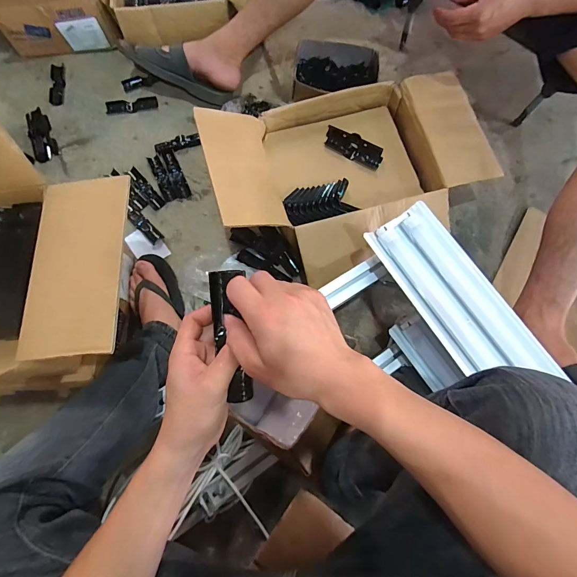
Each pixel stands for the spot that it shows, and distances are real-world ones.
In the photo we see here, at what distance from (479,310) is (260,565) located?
0.50 metres

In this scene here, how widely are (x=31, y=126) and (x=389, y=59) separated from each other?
950 millimetres

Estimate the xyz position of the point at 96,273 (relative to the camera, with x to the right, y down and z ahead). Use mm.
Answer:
(-266, -22, 478)

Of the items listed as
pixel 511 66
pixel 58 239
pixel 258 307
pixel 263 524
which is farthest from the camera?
pixel 511 66

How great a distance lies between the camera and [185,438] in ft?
0.99

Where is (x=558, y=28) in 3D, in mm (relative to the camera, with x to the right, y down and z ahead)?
(500, -483, 632)

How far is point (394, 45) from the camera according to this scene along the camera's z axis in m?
0.93

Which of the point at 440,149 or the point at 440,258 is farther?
the point at 440,149

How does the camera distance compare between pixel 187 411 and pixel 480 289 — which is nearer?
pixel 187 411

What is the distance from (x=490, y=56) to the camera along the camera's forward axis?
1.00 metres

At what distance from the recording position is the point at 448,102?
0.72 m

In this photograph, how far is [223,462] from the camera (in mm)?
643

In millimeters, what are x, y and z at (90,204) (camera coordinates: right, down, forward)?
(-294, -126, 508)

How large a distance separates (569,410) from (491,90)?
1.00m

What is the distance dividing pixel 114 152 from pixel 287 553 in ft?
2.97

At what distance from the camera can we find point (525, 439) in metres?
0.30

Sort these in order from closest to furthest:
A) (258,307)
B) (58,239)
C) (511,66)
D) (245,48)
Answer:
(258,307)
(58,239)
(245,48)
(511,66)

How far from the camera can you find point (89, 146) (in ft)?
2.81

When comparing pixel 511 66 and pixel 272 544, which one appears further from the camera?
pixel 511 66

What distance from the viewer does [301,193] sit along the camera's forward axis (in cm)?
70.1

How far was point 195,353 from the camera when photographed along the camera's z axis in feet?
1.11

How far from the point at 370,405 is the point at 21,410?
76.2 centimetres

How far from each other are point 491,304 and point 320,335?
389 millimetres
